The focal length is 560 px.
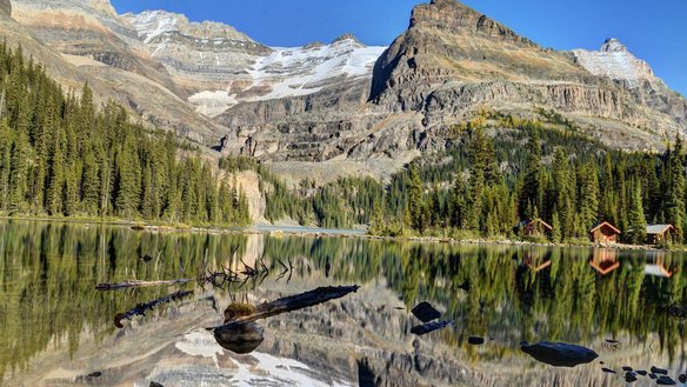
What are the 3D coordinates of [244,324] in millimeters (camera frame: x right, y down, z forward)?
(-3724, 4887, 20712)

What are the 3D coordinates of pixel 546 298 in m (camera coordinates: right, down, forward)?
(11.76, 6.09, 32.61)

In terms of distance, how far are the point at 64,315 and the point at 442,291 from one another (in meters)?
22.2

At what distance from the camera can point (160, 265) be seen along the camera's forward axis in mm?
39587

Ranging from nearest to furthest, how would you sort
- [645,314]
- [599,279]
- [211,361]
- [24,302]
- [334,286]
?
[211,361] → [24,302] → [645,314] → [334,286] → [599,279]

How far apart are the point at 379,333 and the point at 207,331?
6.91 m

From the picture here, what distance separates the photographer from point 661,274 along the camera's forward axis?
51921mm

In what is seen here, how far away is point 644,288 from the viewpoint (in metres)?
39.2

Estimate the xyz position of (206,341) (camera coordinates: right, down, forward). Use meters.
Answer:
(-4.74, 5.12, 19.11)

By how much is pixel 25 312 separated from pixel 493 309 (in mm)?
20945

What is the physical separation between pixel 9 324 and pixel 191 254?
104 feet

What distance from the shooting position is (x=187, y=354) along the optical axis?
17.5m

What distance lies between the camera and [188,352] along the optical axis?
1774 centimetres

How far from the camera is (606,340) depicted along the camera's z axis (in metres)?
21.7

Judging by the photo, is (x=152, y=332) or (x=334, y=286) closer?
(x=152, y=332)

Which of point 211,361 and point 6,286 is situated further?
point 6,286

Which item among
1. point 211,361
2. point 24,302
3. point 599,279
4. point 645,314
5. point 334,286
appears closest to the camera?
point 211,361

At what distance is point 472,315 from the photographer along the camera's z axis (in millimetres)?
26379

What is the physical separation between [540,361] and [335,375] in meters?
6.76

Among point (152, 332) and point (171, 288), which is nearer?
point (152, 332)

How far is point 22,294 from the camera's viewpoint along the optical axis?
76.9 ft

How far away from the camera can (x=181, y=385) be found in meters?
14.9

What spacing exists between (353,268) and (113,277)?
24385mm
